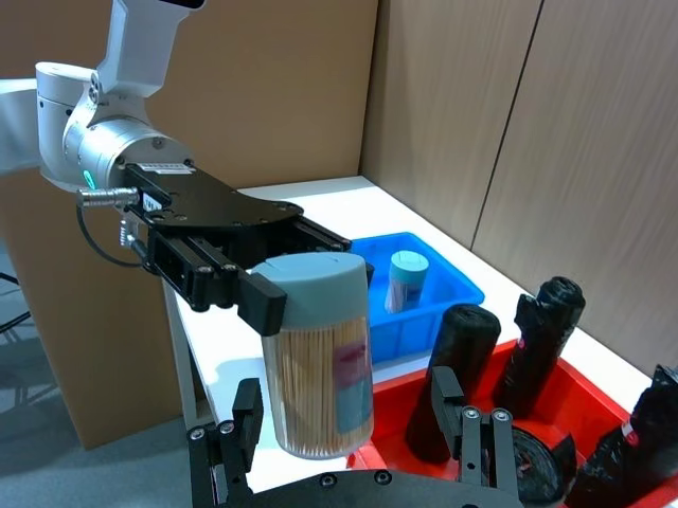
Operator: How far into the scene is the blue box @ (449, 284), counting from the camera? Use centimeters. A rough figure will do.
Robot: 56 cm.
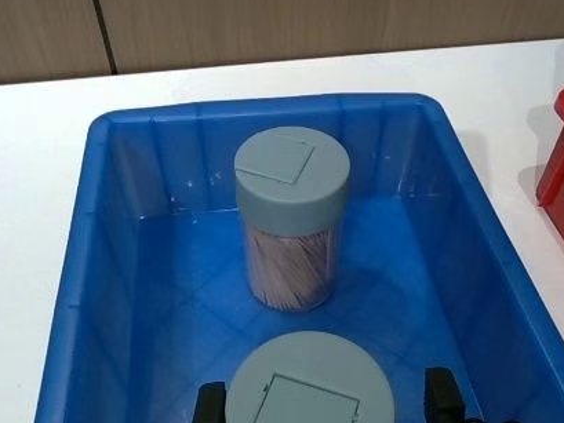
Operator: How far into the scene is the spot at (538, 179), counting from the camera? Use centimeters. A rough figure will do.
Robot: 35 cm.
